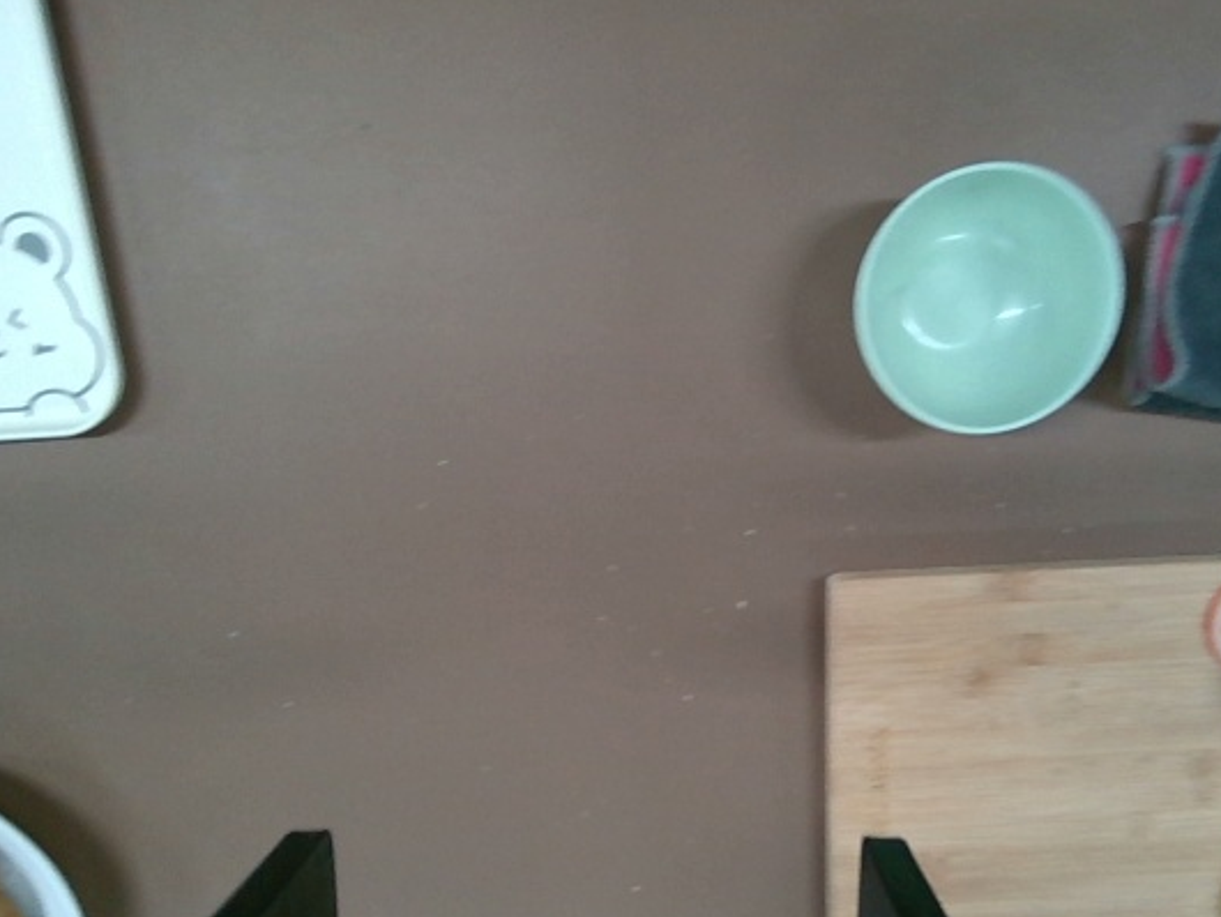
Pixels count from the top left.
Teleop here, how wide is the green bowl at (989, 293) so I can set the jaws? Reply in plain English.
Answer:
Around 11.8 centimetres, I'd say.
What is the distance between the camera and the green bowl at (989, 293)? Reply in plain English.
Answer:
Somewhere near 43.5 centimetres.
